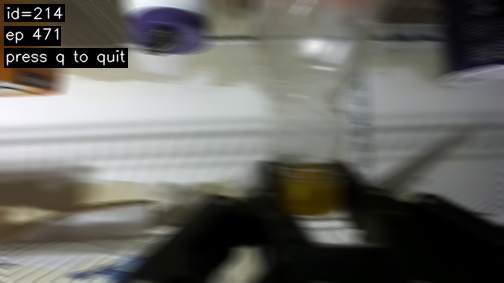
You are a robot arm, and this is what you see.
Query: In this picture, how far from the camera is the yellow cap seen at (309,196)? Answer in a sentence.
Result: Along the camera's viewing axis, the yellow cap seen at (309,196) is 14.9 cm out.
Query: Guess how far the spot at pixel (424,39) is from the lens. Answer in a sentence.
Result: Measured from the camera, the spot at pixel (424,39) is 55.3 cm away.
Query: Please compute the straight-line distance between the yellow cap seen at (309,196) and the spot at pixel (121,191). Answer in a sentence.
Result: The straight-line distance between the yellow cap seen at (309,196) and the spot at pixel (121,191) is 54.4 cm.
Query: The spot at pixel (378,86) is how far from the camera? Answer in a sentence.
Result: The spot at pixel (378,86) appears at a camera distance of 61.1 cm.
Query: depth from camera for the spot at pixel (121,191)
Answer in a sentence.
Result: The camera sees the spot at pixel (121,191) at a depth of 59.6 cm.
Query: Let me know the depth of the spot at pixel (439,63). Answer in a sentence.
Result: The z-distance from the camera to the spot at pixel (439,63) is 60.8 cm.
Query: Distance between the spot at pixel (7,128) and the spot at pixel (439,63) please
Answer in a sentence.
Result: The distance from the spot at pixel (7,128) to the spot at pixel (439,63) is 91.4 cm.
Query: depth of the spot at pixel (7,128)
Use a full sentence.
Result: The distance from the camera to the spot at pixel (7,128) comes out to 60.2 cm.
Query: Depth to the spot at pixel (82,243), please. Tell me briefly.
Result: The spot at pixel (82,243) sits 55.5 cm from the camera.
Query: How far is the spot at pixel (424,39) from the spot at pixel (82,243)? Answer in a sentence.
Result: The distance of the spot at pixel (424,39) from the spot at pixel (82,243) is about 76.3 cm.
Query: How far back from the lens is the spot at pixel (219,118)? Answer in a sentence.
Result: The spot at pixel (219,118) has a depth from the camera of 61.0 cm.
